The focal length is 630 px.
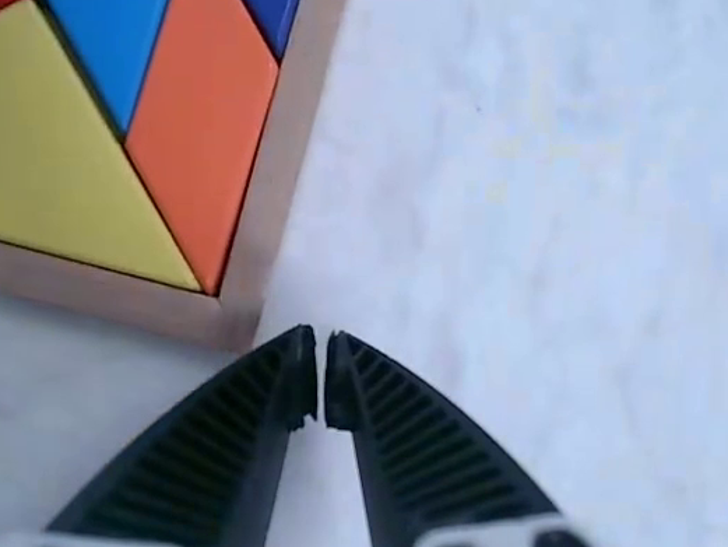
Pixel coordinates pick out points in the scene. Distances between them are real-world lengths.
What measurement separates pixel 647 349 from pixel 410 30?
85mm

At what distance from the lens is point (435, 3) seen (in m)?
0.14

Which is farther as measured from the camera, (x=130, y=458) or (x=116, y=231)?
(x=116, y=231)

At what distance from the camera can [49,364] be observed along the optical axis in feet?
0.42

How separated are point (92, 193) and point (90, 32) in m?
0.03

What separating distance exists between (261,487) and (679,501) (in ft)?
0.29

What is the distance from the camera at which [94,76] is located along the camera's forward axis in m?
0.12

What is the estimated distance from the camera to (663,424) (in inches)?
5.14

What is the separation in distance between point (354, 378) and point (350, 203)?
4.1 cm

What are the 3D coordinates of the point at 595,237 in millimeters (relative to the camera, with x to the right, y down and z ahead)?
(50, -8, 135)

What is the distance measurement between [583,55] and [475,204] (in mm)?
42

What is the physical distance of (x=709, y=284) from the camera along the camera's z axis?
0.440ft

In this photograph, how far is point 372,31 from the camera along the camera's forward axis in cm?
13.9

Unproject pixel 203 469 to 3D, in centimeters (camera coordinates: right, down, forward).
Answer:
(-2.3, 2.9, 9.2)

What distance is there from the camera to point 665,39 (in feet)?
0.46

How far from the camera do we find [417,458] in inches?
3.66

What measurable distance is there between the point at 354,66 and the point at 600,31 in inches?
2.17

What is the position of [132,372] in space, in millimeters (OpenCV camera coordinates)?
(-48, 20, 129)

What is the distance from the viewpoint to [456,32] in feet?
0.46

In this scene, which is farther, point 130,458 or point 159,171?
point 159,171

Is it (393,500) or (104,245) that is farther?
(104,245)
